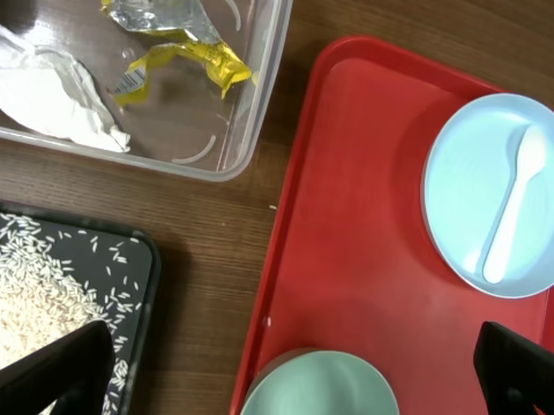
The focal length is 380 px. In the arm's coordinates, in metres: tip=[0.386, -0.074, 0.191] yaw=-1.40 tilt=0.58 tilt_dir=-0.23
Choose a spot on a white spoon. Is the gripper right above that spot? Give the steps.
White spoon: pixel (531, 150)
Where the gripper would land: (230, 270)
Offset right in the image ≈ 0.281 m
Offset up in the image ≈ 0.112 m
Image right, in the arm's axes = (cos(yaw), sin(yaw)) = (cos(-1.40), sin(-1.40)) = (0.170, -0.985)
Image up, in the arm's axes = (-sin(yaw), cos(yaw)) = (0.985, 0.170)
Move = offset right × image right + offset up × image up = 0.281 × (0.170, -0.985) + 0.112 × (0.985, 0.170) = (0.158, -0.258) m
Goal = tip + move = (0.386, -0.074) + (0.158, -0.258) = (0.544, -0.332) m
Distance to move = √(0.158² + (-0.258)²) = 0.303 m
Lined up (within 0.02 m)? 0.303 ≥ 0.02, so no
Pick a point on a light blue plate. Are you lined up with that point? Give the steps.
Light blue plate: pixel (470, 168)
Where the gripper would land: (230, 270)
Offset right in the image ≈ 0.217 m
Offset up in the image ≈ 0.091 m
Image right, in the arm's axes = (cos(yaw), sin(yaw)) = (cos(-1.40), sin(-1.40)) = (0.170, -0.985)
Image up, in the arm's axes = (-sin(yaw), cos(yaw)) = (0.985, 0.170)
Move = offset right × image right + offset up × image up = 0.217 × (0.170, -0.985) + 0.091 × (0.985, 0.170) = (0.127, -0.198) m
Goal = tip + move = (0.386, -0.074) + (0.127, -0.198) = (0.513, -0.272) m
Distance to move = √(0.127² + (-0.198)²) = 0.235 m
Lined up (within 0.02 m)? 0.235 ≥ 0.02, so no
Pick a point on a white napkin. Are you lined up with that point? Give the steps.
White napkin: pixel (31, 80)
Where the gripper would land: (230, 270)
Offset right in the image ≈ -0.132 m
Offset up in the image ≈ 0.125 m
Image right, in the arm's axes = (cos(yaw), sin(yaw)) = (cos(-1.40), sin(-1.40)) = (0.170, -0.985)
Image up, in the arm's axes = (-sin(yaw), cos(yaw)) = (0.985, 0.170)
Move = offset right × image right + offset up × image up = -0.132 × (0.170, -0.985) + 0.125 × (0.985, 0.170) = (0.101, 0.151) m
Goal = tip + move = (0.386, -0.074) + (0.101, 0.151) = (0.487, 0.077) m
Distance to move = √(0.101² + 0.151²) = 0.182 m
Lined up (within 0.02 m)? 0.182 ≥ 0.02, so no
